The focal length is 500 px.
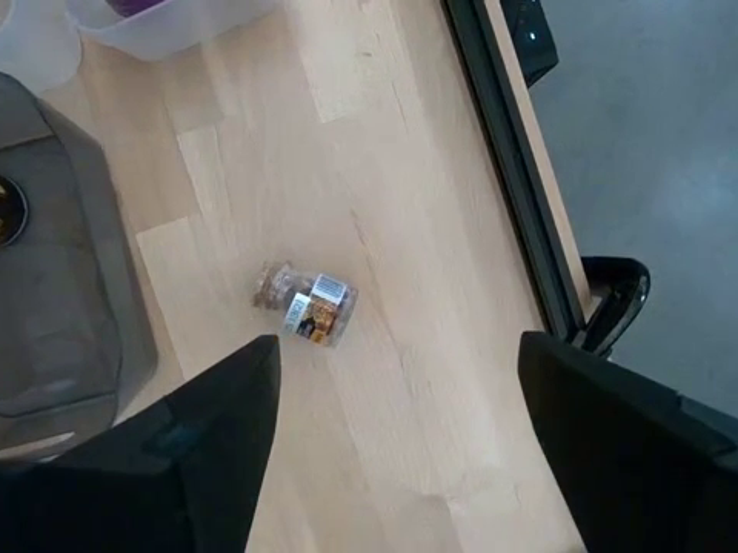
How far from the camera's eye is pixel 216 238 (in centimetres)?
33.1

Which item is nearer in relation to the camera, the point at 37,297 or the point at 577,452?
the point at 577,452

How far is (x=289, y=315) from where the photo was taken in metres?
0.298

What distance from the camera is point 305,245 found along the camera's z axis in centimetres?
33.5

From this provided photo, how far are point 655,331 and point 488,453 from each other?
42.51 inches

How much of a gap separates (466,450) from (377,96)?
0.814ft

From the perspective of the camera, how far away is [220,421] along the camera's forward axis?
7.2cm

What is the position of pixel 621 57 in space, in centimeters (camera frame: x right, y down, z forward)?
(60.3, -52.4, 121.9)

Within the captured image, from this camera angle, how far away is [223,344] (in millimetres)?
333

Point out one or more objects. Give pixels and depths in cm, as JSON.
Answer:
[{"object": "small brown jar", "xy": [306, 304], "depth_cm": 29.5}]

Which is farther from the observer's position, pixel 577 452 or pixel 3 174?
pixel 3 174

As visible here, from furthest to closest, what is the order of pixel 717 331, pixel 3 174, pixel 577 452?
1. pixel 717 331
2. pixel 3 174
3. pixel 577 452

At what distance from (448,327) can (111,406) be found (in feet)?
0.762

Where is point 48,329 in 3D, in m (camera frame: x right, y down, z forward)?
(-0.215, 0.035, 0.324)

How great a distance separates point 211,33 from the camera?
12.62 inches

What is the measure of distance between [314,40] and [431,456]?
292mm

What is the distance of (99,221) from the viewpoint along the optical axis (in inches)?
12.68

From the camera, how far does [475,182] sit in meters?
0.341
